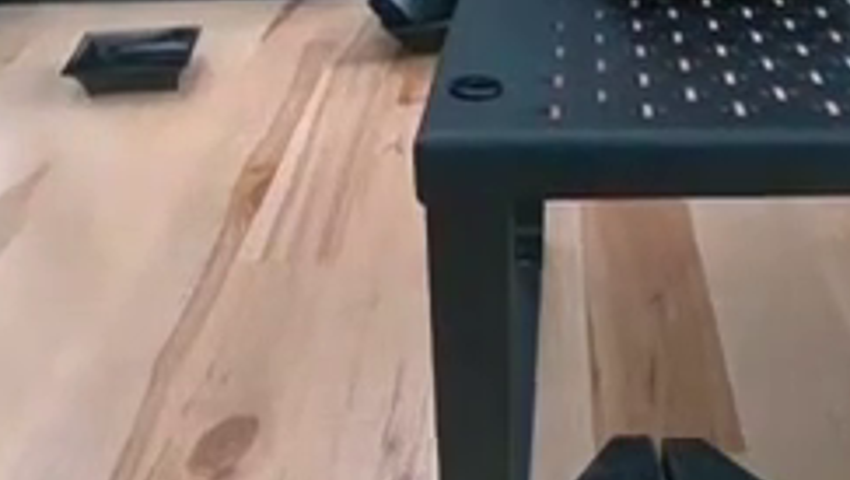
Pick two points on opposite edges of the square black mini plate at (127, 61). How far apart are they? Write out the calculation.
True size: about 6.1 cm
Edge pixels: (67, 66), (189, 57)
Apparent size = sqrt((189 - 67)^2 + (66 - 57)^2) = 122 px
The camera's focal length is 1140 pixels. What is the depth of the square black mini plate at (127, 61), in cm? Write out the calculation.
Depth = focal length * true size / apparent size = 1140 * 6.1 / 122 = 57.0 cm
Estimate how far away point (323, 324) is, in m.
0.387
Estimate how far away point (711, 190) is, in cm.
18.8
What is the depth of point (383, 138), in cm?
51.3
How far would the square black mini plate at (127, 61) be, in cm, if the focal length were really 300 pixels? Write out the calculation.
Depth = focal length * true size / apparent size = 300 * 6.1 / 122 = 15.0 cm
